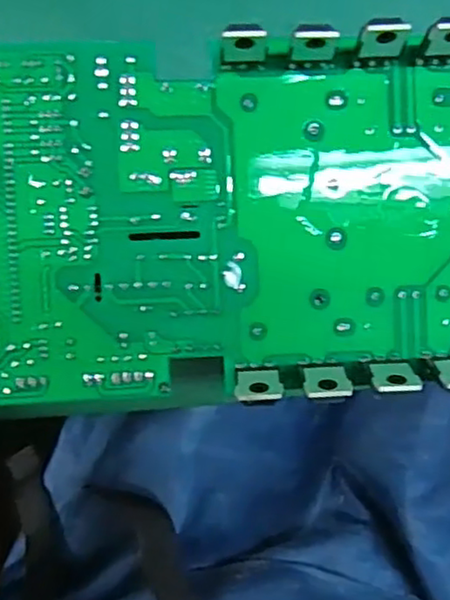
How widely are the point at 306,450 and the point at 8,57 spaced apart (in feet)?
0.947

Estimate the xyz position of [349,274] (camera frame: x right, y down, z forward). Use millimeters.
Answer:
(46, -10, 236)

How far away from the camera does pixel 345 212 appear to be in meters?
0.234

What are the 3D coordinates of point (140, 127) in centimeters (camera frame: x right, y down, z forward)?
(-3.0, -6.1, 23.1)

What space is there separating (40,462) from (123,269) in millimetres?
327

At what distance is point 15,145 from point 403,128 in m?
0.138

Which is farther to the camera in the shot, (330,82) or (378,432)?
(378,432)

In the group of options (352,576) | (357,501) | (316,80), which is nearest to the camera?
(316,80)

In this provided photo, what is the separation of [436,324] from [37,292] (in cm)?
14.5

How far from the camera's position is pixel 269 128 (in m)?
0.230

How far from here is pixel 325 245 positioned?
23.5 cm

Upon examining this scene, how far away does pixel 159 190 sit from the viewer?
0.763 ft

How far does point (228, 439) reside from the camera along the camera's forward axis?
0.392 meters

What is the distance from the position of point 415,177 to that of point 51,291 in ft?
0.452

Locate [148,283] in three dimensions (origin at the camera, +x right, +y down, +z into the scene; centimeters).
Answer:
(-2.7, -0.6, 23.6)

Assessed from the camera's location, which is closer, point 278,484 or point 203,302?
point 203,302

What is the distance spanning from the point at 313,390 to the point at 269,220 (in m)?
0.063

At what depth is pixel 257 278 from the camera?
9.29 inches

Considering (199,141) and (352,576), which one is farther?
(352,576)

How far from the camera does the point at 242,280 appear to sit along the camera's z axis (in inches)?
9.27

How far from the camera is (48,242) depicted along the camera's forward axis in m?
0.233

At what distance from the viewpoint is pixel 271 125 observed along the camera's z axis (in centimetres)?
23.0

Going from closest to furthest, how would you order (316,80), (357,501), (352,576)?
(316,80) < (352,576) < (357,501)
